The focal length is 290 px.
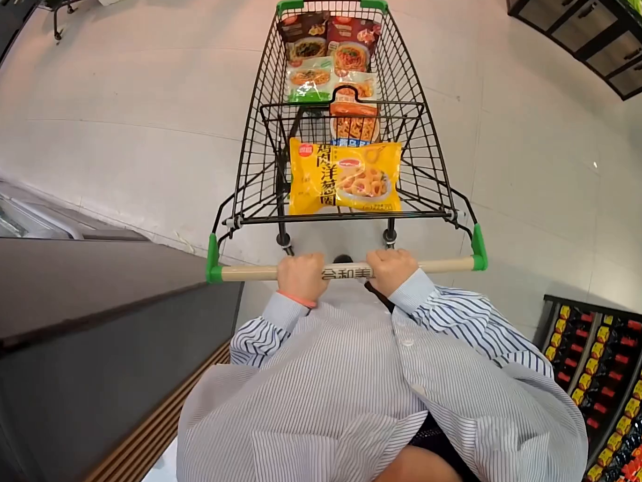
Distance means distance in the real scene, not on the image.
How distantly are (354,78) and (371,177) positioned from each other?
0.56 m

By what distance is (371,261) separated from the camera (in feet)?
1.59

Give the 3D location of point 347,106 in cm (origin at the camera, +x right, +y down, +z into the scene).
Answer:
(8.7, -47.3, 93.5)

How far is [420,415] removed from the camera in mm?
173

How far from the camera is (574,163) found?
1.22 metres

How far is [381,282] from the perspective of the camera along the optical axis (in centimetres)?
47.4

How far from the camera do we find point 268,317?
1.464ft

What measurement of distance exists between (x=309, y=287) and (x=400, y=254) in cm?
16.1

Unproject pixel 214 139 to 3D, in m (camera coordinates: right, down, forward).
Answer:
(-0.530, -0.496, 1.297)

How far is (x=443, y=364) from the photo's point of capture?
0.785 ft

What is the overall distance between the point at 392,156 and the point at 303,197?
9.42 inches

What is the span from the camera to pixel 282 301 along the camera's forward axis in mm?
447

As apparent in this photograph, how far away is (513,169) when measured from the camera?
1.35 meters

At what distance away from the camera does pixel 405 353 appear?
0.26 metres

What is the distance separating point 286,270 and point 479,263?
353mm

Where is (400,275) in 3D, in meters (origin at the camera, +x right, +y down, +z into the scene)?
(0.130, 0.056, 0.456)
